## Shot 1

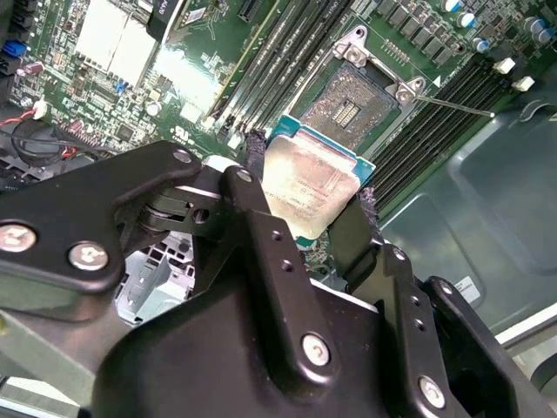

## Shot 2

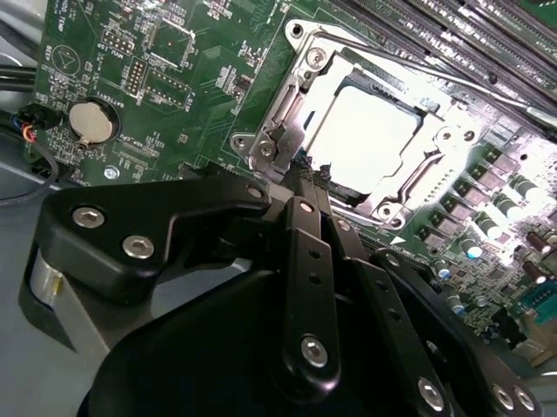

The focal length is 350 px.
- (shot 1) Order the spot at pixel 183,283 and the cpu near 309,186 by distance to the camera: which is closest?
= cpu near 309,186
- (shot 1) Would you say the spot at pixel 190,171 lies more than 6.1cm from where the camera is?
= Yes.
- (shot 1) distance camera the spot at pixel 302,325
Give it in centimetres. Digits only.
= 6.5
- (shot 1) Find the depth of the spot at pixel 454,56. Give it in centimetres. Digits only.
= 23.2
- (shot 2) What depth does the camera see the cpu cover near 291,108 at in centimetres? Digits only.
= 15.4
